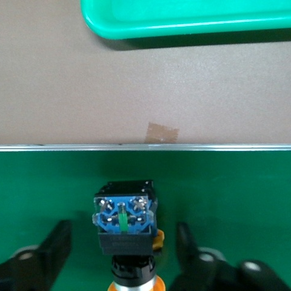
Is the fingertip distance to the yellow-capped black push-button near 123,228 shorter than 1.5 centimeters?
no
